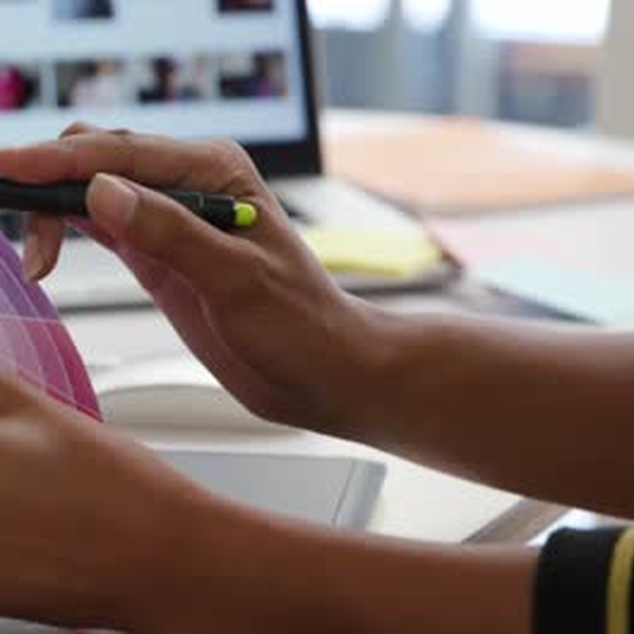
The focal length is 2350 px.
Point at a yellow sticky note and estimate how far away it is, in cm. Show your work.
Pixel: (373, 250)
Edges: (306, 241), (440, 258)
Size in pixels = √((440 - 306)² + (258 - 241)²) = 135 px
Actual size ≈ 6.8 cm
Distance from the camera = focal length · actual size / size in pixels = 2350 · 6.8 / 135 = 118.4 cm
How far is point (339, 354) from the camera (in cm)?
87.6
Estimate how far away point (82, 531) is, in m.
0.698
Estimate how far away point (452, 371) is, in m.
0.881
